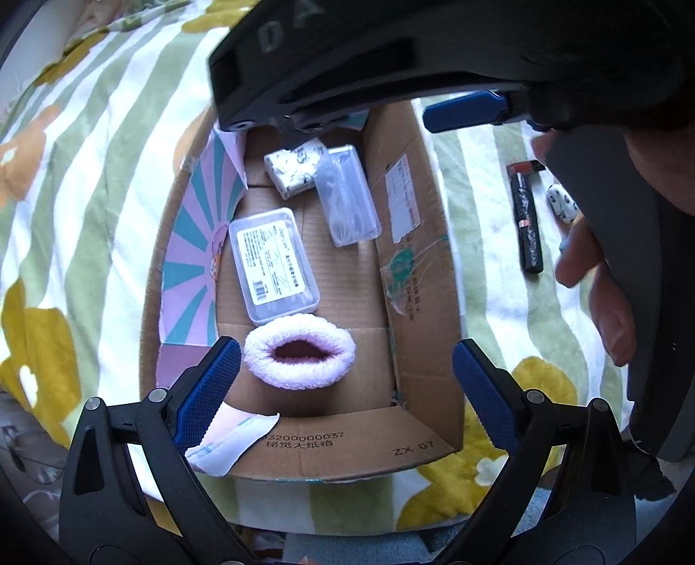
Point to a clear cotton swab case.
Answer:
(273,264)

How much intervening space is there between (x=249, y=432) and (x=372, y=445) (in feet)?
0.252

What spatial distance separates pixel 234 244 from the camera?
0.658 feet

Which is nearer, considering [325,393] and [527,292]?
[325,393]

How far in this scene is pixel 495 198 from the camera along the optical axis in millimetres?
315

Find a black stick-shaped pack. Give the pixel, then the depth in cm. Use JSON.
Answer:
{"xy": [528, 217], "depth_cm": 30.2}

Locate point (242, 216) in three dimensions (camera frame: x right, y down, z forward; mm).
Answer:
(-101, -47, 240)

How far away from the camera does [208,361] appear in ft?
0.286

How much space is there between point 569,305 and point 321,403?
36.3 cm

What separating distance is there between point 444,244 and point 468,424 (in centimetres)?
18.6

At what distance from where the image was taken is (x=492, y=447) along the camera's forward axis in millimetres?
201

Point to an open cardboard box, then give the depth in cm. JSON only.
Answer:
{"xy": [416, 226], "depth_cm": 18.3}

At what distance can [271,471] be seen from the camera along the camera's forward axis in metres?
0.100

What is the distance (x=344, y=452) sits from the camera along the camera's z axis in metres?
0.125

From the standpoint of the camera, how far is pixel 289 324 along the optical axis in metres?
0.171

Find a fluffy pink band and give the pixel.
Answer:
(299, 357)

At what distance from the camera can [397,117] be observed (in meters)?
0.214

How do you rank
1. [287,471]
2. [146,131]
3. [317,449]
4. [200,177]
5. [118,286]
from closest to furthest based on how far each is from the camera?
1. [287,471]
2. [317,449]
3. [200,177]
4. [118,286]
5. [146,131]

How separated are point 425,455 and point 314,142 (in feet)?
0.922

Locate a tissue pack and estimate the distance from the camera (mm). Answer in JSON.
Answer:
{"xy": [294, 167], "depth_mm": 239}

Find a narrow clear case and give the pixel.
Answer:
(348, 196)

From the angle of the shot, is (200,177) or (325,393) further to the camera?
(325,393)

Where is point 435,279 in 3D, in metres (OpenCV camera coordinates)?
(0.055, 0.009, 0.161)
